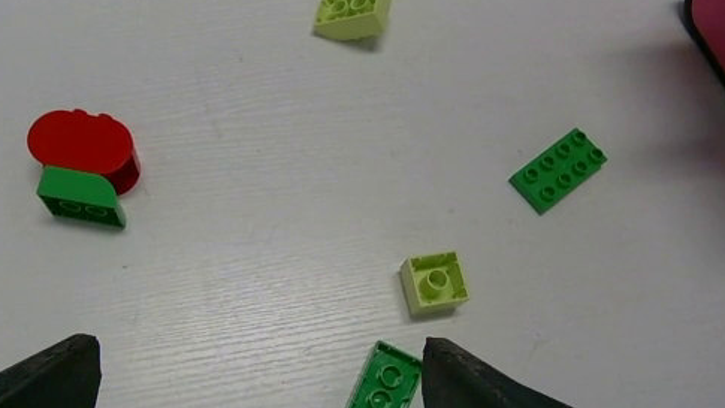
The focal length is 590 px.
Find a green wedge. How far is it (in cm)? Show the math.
Pixel: (81, 198)
Edge pixels: (37, 188), (119, 204)
Size in pixels = sqrt((119 - 37)^2 + (204 - 188)^2) = 84 px
True size: about 4.9 cm
Depth = focal length * true size / size in pixels = 590 * 4.9 / 84 = 34.4 cm
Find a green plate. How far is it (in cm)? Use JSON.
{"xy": [381, 402], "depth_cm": 34.3}
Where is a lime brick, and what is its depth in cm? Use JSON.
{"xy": [434, 283], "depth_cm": 36.3}
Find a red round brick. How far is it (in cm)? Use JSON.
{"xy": [81, 145], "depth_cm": 35.1}
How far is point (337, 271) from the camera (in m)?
0.371
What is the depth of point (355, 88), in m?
0.413
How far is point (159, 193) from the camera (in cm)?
37.9
